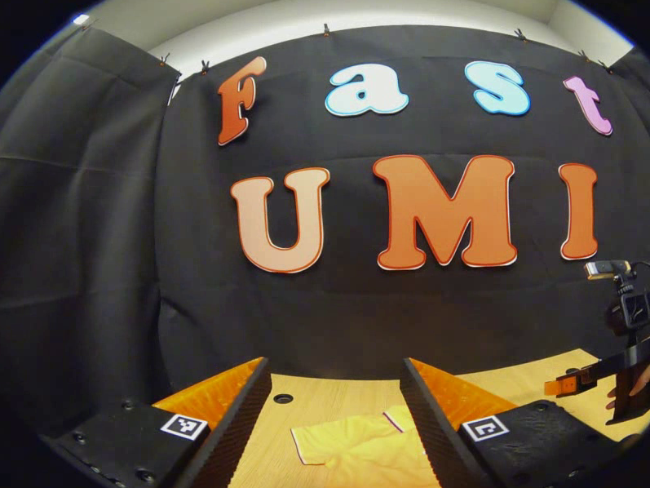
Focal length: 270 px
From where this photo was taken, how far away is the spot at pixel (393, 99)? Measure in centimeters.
61.4
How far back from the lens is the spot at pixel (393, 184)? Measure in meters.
0.633
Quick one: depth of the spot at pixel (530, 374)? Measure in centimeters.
47.3
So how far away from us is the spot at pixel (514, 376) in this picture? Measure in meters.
0.497
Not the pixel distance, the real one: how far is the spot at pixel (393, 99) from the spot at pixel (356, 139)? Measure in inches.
6.9
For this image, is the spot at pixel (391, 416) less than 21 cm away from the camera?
No
